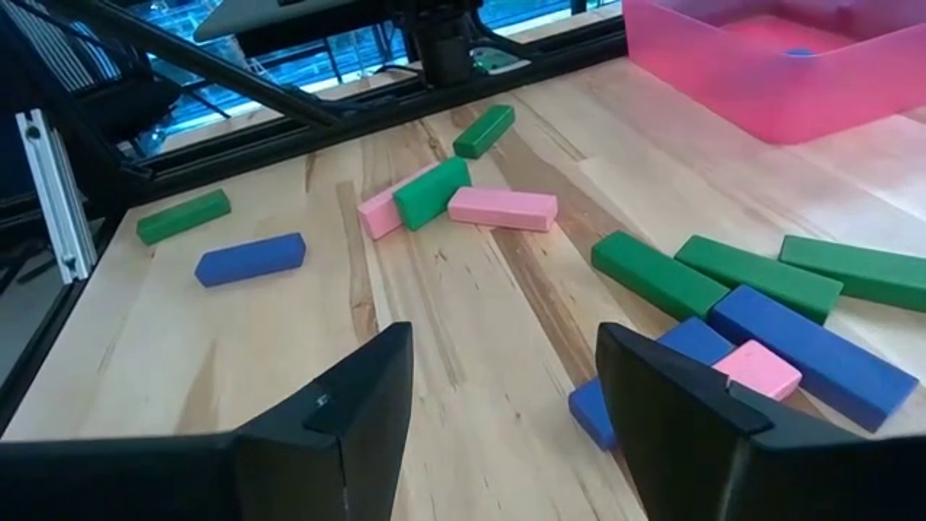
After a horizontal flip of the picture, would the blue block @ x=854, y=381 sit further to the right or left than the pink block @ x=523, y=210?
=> left
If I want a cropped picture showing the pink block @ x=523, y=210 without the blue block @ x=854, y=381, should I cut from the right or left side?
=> right
